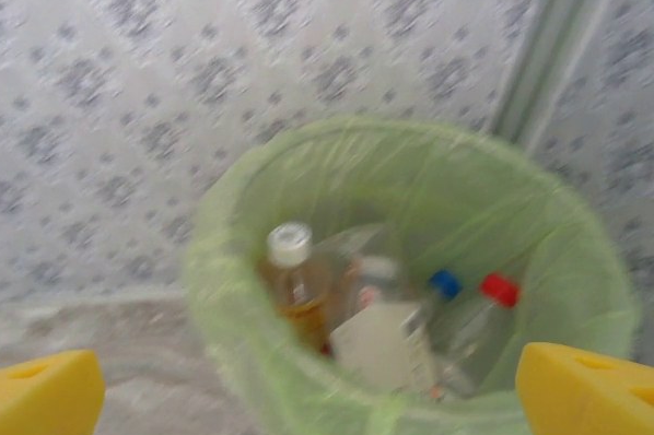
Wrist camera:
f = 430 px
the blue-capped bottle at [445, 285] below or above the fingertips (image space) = above
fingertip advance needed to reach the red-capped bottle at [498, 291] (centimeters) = 23
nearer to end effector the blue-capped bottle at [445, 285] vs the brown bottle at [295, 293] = brown bottle
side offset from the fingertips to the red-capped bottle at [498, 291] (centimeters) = 16 right
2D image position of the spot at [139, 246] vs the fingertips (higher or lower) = higher
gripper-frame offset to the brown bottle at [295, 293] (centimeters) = 1 left, 12 down and 19 forward
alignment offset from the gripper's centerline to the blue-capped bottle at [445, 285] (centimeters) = 14 right and 19 down
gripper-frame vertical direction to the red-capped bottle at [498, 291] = down
